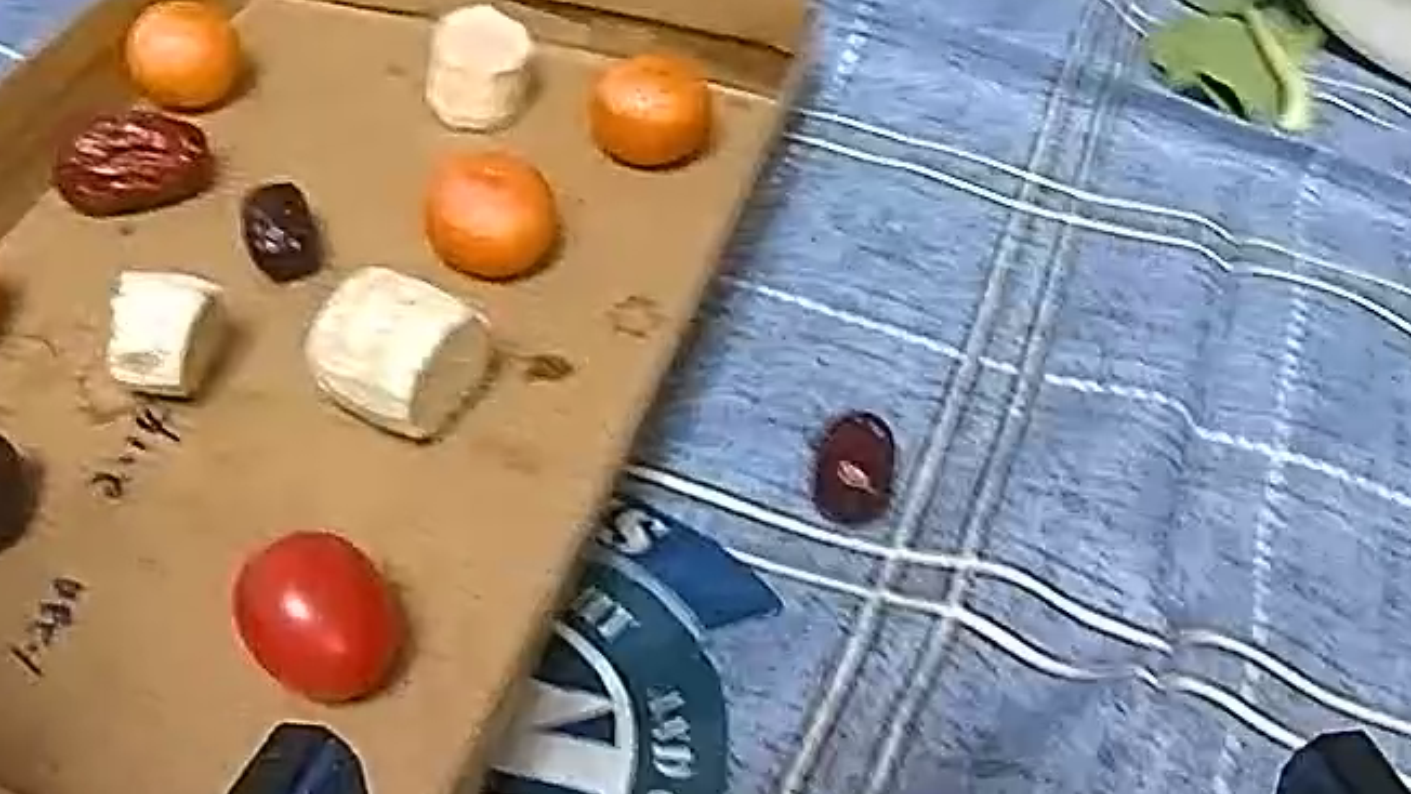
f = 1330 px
[request] Turned upside down by a half turn, would the image show the shallow cardboard tray at (74, 686) in its right half?
[reply] yes
[request] From the camera's view, which side of the dark date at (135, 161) should you push, right or left, to slide it away from the white chunk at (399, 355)?
[reply] right
[request] To tow the white chunk over to the dark date, which way should the robot drag it, right or left?
[reply] left
[request] If the shallow cardboard tray at (74, 686) were pushed a little toward the right edge of the frame, would it get farther from the centre?
[reply] no
